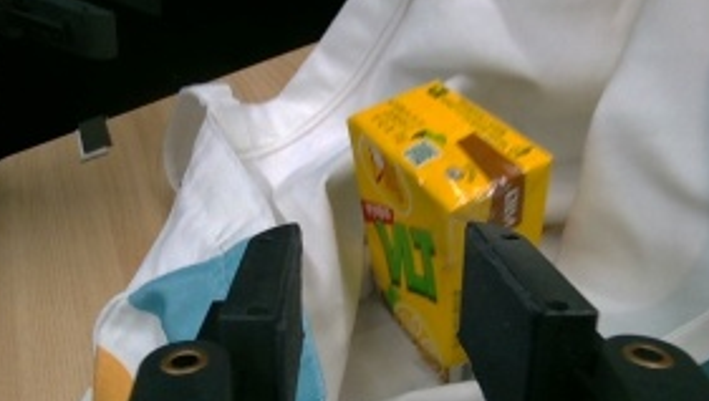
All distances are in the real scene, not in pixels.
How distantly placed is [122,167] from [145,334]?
0.756 feet

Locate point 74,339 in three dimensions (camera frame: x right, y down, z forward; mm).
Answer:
(-146, 72, 277)

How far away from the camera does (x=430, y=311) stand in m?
0.210

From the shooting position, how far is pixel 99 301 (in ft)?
0.964

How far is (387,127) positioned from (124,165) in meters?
0.259

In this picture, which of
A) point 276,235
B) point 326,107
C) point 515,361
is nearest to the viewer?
point 515,361

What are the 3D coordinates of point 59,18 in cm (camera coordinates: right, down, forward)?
(-13.0, -8.0, 24.0)

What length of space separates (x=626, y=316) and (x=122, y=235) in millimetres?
278

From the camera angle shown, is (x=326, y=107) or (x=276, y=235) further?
(x=326, y=107)

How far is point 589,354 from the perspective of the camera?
7.2 cm

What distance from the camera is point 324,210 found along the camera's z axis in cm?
21.7

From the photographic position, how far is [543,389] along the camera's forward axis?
0.242ft

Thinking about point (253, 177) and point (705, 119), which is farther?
point (253, 177)

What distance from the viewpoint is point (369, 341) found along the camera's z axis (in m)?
0.249

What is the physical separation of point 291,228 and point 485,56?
172mm

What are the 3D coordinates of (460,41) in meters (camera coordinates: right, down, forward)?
(0.047, -0.071, 0.250)

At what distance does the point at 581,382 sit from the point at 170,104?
1.372ft

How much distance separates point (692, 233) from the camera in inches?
6.17

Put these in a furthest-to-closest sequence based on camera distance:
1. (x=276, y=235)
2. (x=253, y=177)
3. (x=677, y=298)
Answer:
(x=253, y=177)
(x=677, y=298)
(x=276, y=235)

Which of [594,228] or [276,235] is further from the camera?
[594,228]

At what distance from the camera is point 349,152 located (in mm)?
227

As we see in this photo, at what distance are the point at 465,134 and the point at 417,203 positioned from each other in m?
0.028

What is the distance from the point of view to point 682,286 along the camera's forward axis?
15.7cm
